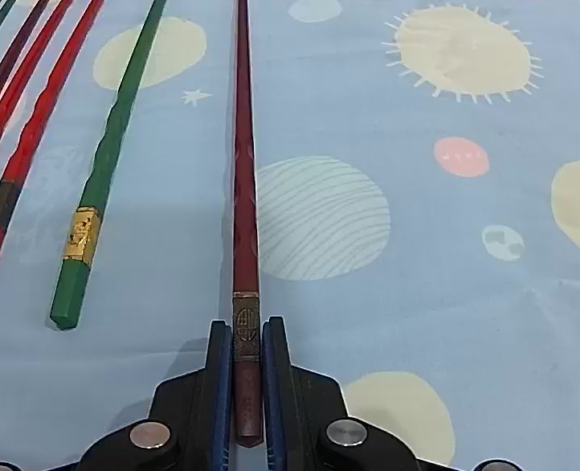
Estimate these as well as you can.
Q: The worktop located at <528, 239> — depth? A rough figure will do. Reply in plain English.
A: Around 143 mm.
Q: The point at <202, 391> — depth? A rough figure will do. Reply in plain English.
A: Around 88 mm.
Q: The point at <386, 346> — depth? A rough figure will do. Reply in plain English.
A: Around 128 mm.
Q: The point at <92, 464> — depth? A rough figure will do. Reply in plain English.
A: Around 63 mm.
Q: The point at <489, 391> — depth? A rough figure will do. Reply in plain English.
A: Around 119 mm.
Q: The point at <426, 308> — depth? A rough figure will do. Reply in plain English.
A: Around 133 mm.
